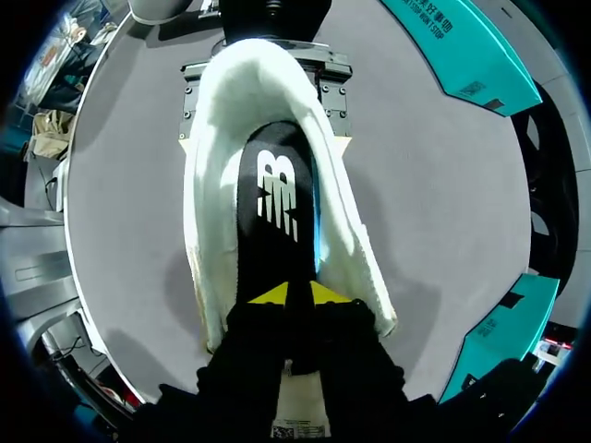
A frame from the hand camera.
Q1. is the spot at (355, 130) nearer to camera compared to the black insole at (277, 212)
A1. no

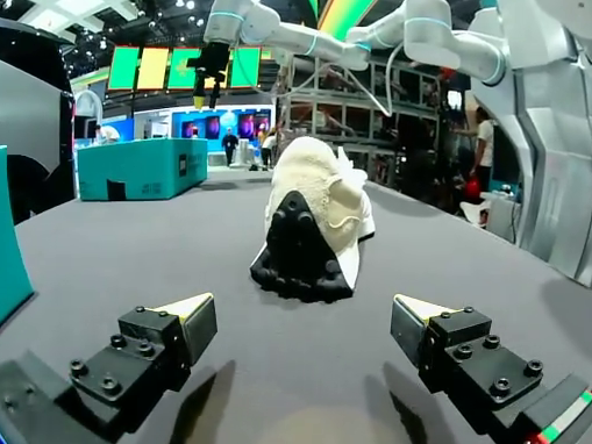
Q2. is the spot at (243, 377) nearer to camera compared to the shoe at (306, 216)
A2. yes

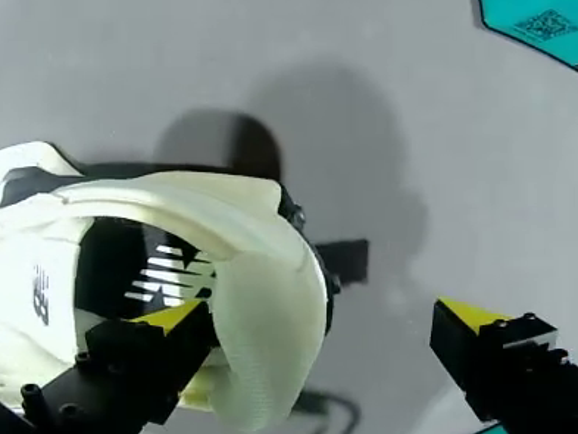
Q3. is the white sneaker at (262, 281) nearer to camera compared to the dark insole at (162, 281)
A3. yes

